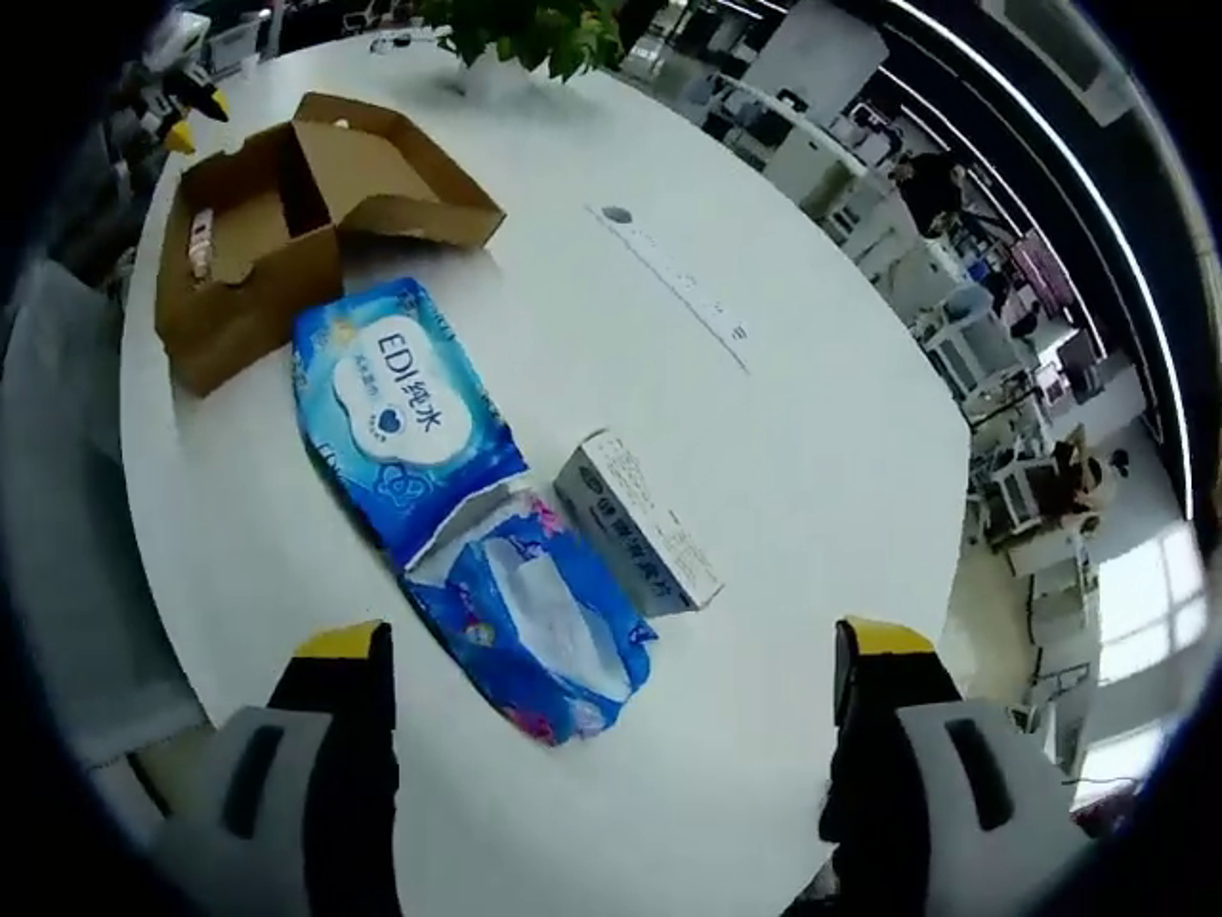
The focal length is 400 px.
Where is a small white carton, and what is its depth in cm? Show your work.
Position in the image: (638, 520)
Endpoints: (575, 449), (695, 610)
Span in pixels = sqrt((695 - 575)^2 + (610 - 449)^2) = 201 px
True span: about 11.5 cm
Depth = focal length * true span / span in pixels = 400 * 11.5 / 201 = 22.9 cm
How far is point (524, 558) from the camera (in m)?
0.19
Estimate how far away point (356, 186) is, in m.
0.24
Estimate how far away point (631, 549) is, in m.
0.23
